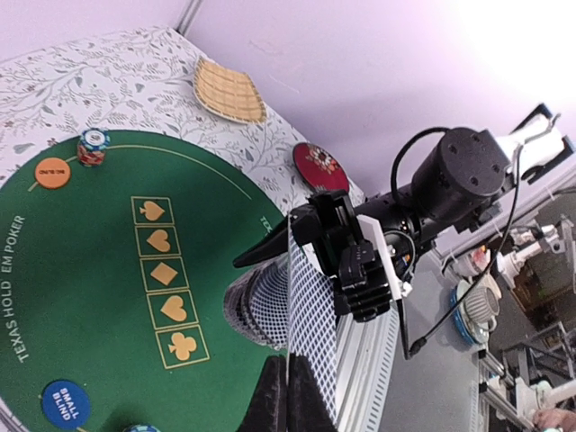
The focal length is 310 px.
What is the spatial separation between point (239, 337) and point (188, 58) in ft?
2.040

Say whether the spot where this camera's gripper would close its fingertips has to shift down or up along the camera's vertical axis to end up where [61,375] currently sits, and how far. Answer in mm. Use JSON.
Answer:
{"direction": "down", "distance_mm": 108}

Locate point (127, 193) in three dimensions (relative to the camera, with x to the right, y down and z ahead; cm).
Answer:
(-21.3, -2.6, 37.4)

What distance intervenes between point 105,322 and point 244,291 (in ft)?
0.651

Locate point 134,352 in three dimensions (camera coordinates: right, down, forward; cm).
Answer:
(-16.0, 14.8, 27.5)

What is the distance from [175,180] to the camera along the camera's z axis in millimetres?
435

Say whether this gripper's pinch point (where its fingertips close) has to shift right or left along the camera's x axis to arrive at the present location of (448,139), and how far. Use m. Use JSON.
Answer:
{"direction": "right", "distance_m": 0.115}

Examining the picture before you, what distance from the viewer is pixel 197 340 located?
326 mm

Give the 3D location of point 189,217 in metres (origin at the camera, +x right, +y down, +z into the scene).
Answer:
(-0.134, 0.007, 0.415)

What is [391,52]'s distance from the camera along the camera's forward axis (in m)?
0.607

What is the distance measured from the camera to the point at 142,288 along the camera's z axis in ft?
1.053

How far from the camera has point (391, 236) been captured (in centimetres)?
23.9

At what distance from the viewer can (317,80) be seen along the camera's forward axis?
0.713 meters

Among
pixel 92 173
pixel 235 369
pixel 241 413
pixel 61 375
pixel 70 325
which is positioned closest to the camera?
pixel 61 375

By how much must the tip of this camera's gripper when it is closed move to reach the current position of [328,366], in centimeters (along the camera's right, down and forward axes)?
(1.7, 1.0, 1.8)

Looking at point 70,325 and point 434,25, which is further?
point 434,25

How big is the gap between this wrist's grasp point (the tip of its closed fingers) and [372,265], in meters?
0.085

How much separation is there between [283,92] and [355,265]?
69.6 cm

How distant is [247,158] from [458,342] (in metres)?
0.680

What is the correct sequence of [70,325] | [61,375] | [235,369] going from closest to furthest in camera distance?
[61,375]
[70,325]
[235,369]

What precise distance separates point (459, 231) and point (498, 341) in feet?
11.631

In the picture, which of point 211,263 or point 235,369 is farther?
point 211,263

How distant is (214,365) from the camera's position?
319 millimetres

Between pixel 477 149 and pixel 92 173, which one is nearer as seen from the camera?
pixel 477 149

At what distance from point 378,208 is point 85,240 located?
32.0 cm

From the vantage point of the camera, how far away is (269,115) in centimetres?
70.3

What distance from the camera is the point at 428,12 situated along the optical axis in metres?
0.519
